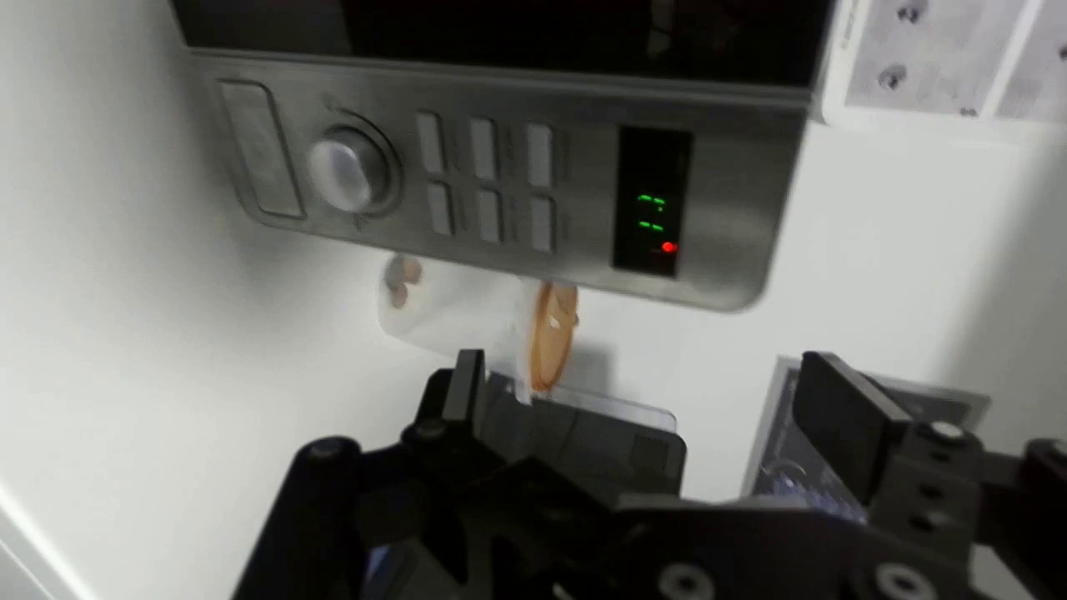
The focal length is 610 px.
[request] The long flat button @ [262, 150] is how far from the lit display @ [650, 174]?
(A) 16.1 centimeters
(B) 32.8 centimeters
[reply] A
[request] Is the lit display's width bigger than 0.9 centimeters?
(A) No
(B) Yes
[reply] B
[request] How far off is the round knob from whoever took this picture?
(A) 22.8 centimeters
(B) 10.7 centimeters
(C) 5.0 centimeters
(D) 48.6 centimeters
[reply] A
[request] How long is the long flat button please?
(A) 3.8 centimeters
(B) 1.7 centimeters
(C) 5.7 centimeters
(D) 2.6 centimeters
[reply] C
